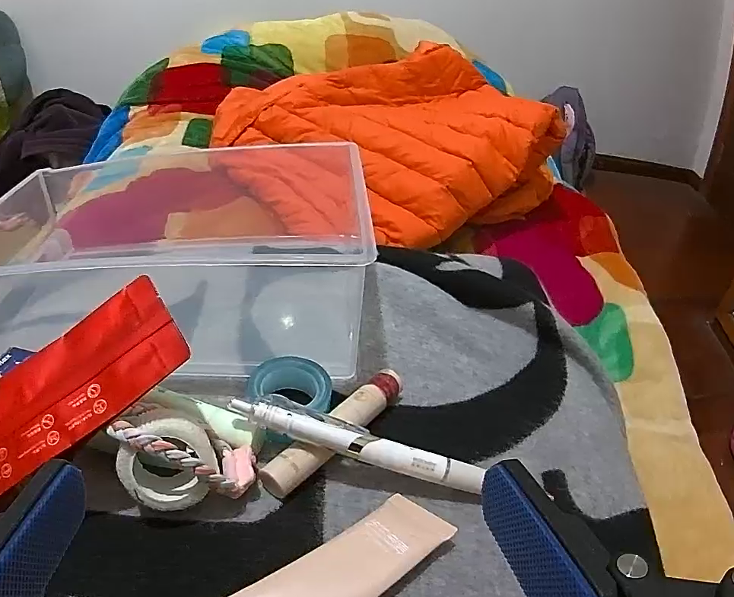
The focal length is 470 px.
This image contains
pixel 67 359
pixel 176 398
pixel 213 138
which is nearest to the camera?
pixel 67 359

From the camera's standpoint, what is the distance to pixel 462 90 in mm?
659

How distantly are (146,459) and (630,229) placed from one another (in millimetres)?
1887

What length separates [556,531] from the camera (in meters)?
0.076

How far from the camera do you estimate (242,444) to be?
18.5 centimetres

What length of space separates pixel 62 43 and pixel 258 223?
174.5cm

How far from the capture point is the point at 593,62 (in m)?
1.607

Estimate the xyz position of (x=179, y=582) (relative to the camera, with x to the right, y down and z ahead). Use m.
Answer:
(-0.065, 0.105, 0.140)

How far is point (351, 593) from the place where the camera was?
0.138 meters

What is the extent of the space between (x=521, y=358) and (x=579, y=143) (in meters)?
1.630

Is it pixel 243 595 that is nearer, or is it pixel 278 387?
pixel 243 595

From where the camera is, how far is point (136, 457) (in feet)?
0.498

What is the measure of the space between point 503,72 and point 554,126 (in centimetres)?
135.8

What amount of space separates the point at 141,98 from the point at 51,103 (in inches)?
14.11

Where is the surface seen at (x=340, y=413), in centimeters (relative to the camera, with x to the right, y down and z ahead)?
(-1.1, 5.0, 20.2)

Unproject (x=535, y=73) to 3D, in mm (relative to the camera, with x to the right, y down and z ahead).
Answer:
(705, -894, 1654)

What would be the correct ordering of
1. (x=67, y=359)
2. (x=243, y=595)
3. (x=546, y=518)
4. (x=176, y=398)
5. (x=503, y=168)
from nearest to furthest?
(x=546, y=518)
(x=243, y=595)
(x=67, y=359)
(x=176, y=398)
(x=503, y=168)

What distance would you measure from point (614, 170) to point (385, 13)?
1.264 metres

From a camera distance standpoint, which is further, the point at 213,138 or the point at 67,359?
the point at 213,138

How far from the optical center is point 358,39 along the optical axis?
81.2 centimetres

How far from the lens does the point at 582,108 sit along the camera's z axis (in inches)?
59.60

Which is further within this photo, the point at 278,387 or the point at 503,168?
the point at 503,168

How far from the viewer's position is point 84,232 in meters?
0.335
